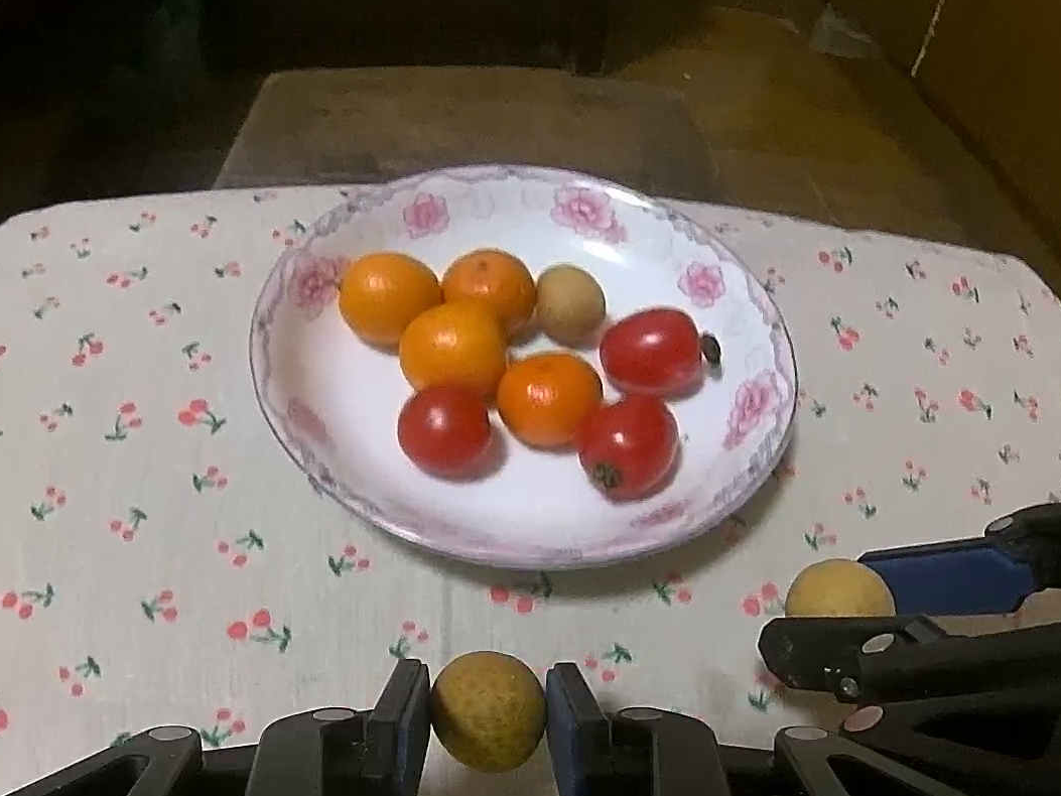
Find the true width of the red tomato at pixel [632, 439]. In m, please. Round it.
0.03 m
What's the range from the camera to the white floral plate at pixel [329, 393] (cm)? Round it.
25 cm
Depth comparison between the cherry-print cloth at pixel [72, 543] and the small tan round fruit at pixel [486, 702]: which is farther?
The cherry-print cloth
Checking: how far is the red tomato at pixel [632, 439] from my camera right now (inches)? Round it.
9 in
